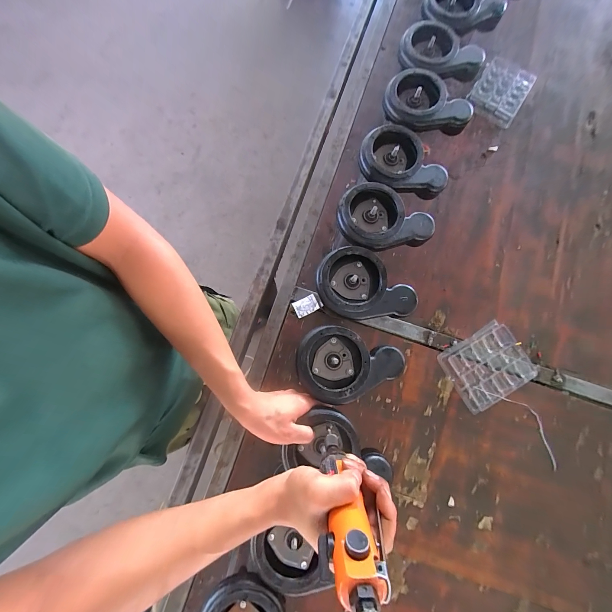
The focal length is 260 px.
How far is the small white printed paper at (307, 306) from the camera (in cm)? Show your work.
Edge pixels: (294, 311), (318, 300)
Physical span ~ 6.1 cm
Span in pixels = sqrt((318 - 294)**2 + (311 - 300)**2) = 26 px
Distance from the camera = focal length * physical span / span in pixels = 260 * 6.1 / 26 = 61.0 cm
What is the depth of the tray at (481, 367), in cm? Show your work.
Edge pixels: (454, 387), (520, 344)
Physical span ~ 17.5 cm
Span in pixels = sqrt((520 - 454)**2 + (387 - 344)**2) = 79 px
Distance from the camera = focal length * physical span / span in pixels = 260 * 17.5 / 79 = 57.6 cm
